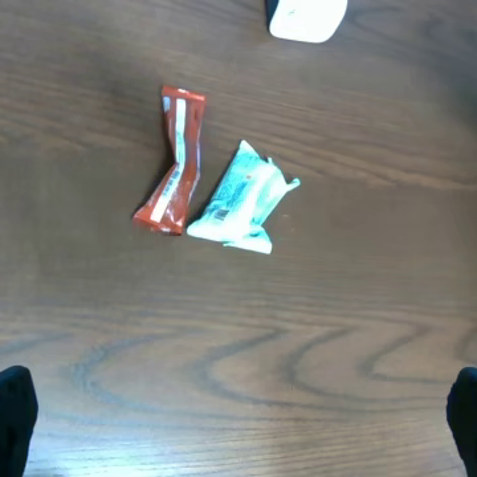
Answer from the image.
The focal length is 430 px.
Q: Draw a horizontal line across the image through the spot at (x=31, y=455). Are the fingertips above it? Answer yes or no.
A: Yes.
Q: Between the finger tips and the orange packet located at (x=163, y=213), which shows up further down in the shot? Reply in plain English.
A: In the shot, the finger tips appear further down.
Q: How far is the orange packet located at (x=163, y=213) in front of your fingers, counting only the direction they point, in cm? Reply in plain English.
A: The approach depth from the fingertips to the orange packet located at (x=163, y=213) is about 33 cm.
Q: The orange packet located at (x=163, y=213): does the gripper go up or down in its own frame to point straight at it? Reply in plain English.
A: In gripper coordinates, the vertical direction toward the orange packet located at (x=163, y=213) is down.
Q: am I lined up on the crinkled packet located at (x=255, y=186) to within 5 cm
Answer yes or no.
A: no
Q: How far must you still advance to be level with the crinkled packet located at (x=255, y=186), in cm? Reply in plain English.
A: The fingertips would come level with the crinkled packet located at (x=255, y=186) after a forward move of 36 cm.
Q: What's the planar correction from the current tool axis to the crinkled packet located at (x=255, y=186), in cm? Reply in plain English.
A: Aligning the claw with the crinkled packet located at (x=255, y=186) in the gripper frame takes 1 cm to the right and 8 cm down.
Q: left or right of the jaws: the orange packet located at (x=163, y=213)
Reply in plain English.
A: In the photo, the orange packet located at (x=163, y=213) is found to the left of the gripper.
